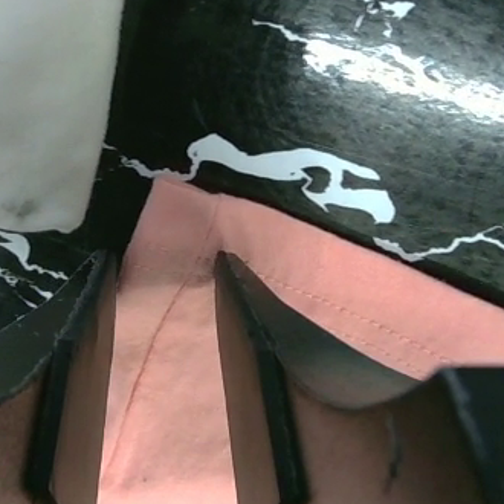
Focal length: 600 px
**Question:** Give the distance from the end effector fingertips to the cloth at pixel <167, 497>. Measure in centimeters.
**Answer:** 7.3

